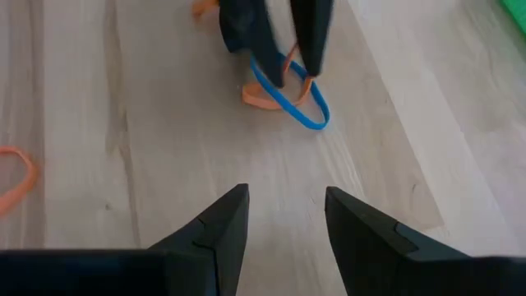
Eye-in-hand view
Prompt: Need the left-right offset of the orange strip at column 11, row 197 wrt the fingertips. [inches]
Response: 6 left

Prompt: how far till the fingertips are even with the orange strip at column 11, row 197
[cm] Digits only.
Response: 3

